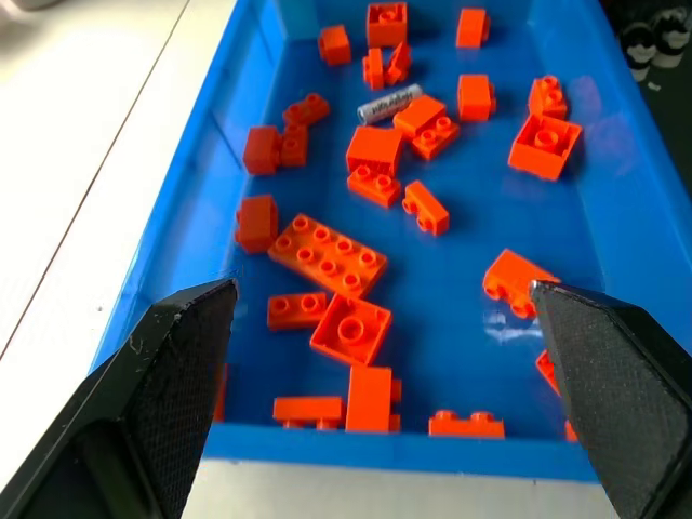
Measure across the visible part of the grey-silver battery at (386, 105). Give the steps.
Real size ≈ 4.5 cm
Edge pixels: (359, 117), (421, 92)
Size in pixels = √((421 − 359)² + (117 − 92)²) = 67 px
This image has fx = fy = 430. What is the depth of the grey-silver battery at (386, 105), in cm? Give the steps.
Distance from the camera = focal length × real size / size in pixels = 430 × 4.5 / 67 = 28.9 cm
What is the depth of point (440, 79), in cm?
30.0
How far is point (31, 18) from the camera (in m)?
0.425
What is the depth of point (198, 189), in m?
0.213
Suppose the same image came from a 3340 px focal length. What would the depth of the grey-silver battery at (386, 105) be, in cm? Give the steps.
Distance from the camera = focal length × real size / size in pixels = 3340 × 4.5 / 67 = 224.3 cm
